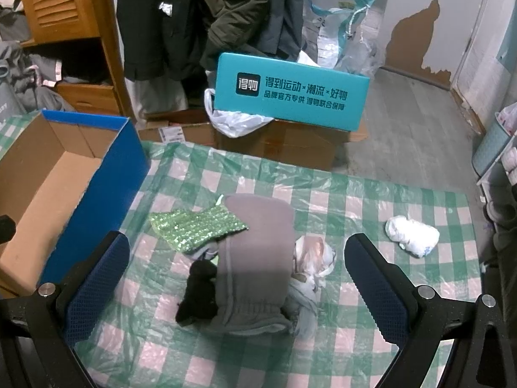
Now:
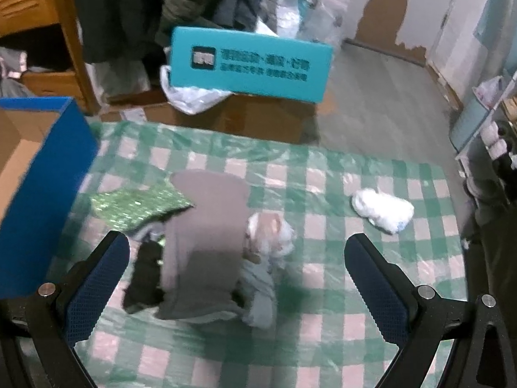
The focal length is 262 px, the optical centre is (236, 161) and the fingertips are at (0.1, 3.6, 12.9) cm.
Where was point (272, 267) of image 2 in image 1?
[316, 285]
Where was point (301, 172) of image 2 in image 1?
[341, 199]
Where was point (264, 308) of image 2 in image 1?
[308, 323]
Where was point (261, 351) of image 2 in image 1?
[300, 362]
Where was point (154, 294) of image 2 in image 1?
[208, 309]
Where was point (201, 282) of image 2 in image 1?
[255, 298]
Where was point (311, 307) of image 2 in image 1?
[346, 322]
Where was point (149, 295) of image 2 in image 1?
[202, 310]
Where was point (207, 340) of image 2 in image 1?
[252, 351]
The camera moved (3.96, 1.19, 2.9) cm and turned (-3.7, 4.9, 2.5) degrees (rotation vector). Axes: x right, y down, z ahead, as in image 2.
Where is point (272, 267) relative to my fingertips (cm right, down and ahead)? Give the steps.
In image 1: (316, 285)
Lens distortion: too large to triangulate
Depth by eye ≈ 31.0 cm
Right of the camera ≈ 4.5 cm
Down from the camera ≈ 13.3 cm
From the fingertips = (right, down, depth) − fingertips = (4.5, 13.3, 31.0) − (0.1, 3.6, 12.9) = (4.4, 9.7, 18.1) cm
Would closing now pinch that exact spot? no
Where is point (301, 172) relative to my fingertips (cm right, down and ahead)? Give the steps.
In image 1: (341, 199)
Lens distortion: too large to triangulate
Depth by eye ≈ 37.8 cm
Right of the camera ≈ 9.7 cm
Down from the camera ≈ 1.6 cm
From the fingertips = (right, down, depth) − fingertips = (9.7, 1.6, 37.8) − (0.1, 3.6, 12.9) = (9.6, -2.0, 24.9) cm
Would closing now pinch that exact spot? no
